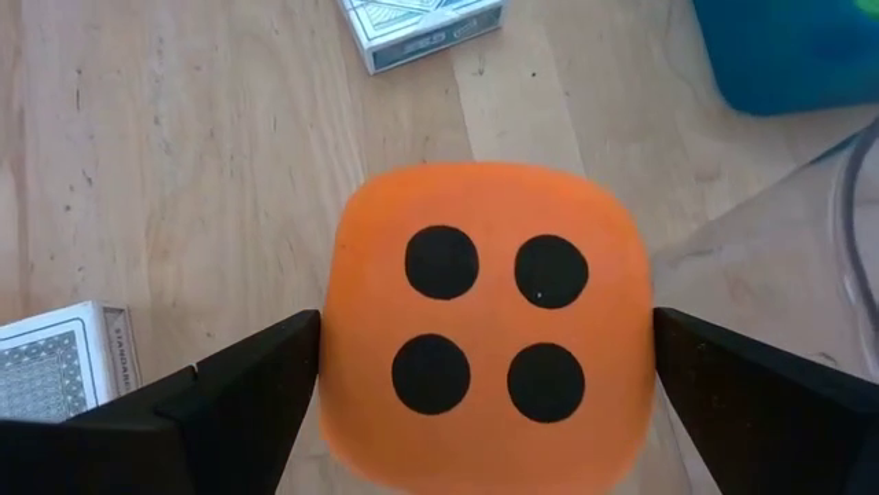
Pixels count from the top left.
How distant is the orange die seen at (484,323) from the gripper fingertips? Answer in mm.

Roughly 13 millimetres.

